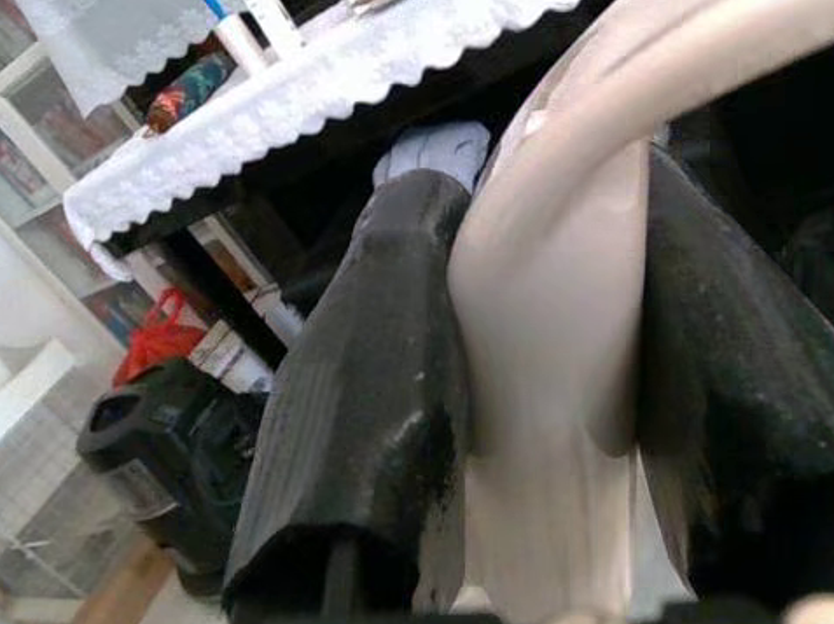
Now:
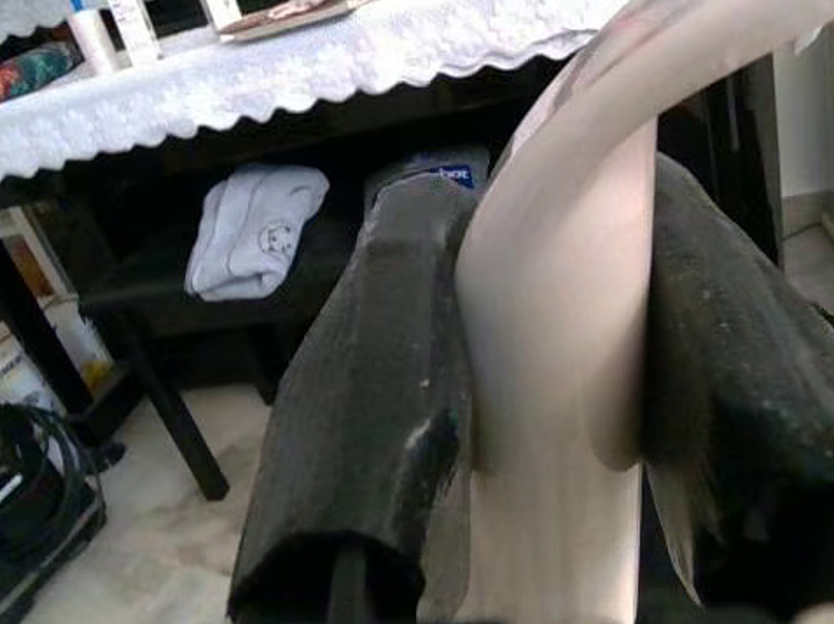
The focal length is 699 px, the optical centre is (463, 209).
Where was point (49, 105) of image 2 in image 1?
[217, 115]
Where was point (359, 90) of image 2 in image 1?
[505, 29]
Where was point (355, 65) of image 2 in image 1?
[496, 4]
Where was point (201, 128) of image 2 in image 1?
[357, 105]
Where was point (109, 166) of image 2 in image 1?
[280, 161]
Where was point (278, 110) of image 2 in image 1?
[427, 70]
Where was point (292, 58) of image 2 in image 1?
[430, 13]
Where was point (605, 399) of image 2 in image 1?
on the gripper
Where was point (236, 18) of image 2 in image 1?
out of view
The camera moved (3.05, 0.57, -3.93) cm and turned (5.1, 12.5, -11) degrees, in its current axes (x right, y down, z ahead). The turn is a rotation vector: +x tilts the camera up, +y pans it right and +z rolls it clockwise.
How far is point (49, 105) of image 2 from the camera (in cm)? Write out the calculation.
Match in image 1: (217, 115)
Lens distortion: small
Corrected for the turn = (217, 115) rotated by (-5.1, -12.5, 11) degrees = (53, 106)
Parallax in x = 53 - 49 = 4 px, too small to triangulate
Depth by eye ~ 96.0 cm
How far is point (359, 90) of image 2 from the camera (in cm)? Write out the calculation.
Match in image 1: (505, 29)
Lens distortion: small
Corrected for the turn = (505, 29) rotated by (-5.1, -12.5, 11) degrees = (380, 90)
Parallax in x = 380 - 359 = 21 px
Pixels from centre = 380 - 463 = -83 px
Depth = (focal length * move right - pixels from centre * move ahead) / parallax = (699 * 3.05 - (-83) * (-3.93)) / 21 = (2131.95 - 326.19) / 21 = 1805.76 / 21 = 86.0 cm
